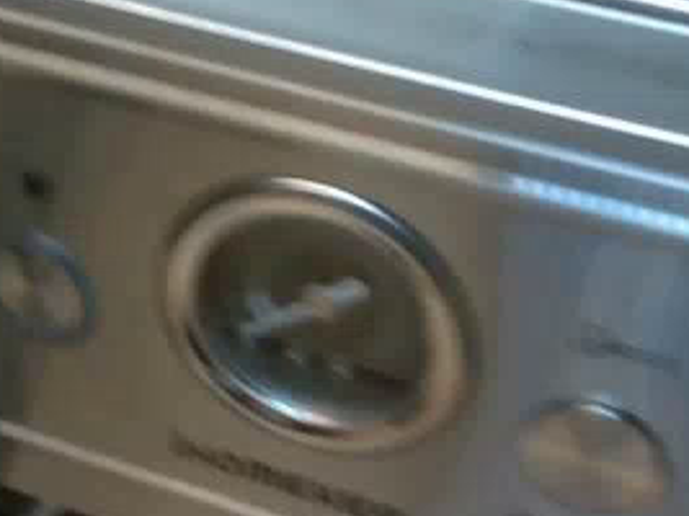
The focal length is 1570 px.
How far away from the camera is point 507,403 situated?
0.219m

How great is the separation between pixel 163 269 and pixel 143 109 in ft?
0.086

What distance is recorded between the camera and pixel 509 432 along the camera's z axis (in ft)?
0.727

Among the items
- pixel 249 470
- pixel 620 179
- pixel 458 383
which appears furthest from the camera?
pixel 249 470

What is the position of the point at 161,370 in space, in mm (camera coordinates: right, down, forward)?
(-28, 17, 238)

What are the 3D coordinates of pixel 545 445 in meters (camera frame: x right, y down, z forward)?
(0.028, 0.026, 0.221)

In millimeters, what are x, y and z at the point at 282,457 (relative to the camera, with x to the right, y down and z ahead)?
(-9, 31, 240)

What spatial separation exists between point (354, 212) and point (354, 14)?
0.026m

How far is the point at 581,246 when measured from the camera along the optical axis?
7.92 inches

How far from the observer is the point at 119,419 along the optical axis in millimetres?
247

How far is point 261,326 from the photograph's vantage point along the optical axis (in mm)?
228

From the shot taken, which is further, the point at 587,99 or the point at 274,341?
the point at 274,341

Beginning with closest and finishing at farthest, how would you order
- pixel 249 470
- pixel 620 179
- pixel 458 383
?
pixel 620 179
pixel 458 383
pixel 249 470

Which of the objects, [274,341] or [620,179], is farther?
[274,341]

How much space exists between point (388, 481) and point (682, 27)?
0.251 feet

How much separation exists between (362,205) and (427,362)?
0.086ft

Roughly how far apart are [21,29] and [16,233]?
0.034 meters

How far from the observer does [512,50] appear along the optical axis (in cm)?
20.4

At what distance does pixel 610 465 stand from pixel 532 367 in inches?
0.72

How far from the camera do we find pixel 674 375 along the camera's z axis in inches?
8.17

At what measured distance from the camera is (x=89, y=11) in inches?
8.16

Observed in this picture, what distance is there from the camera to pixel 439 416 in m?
0.224
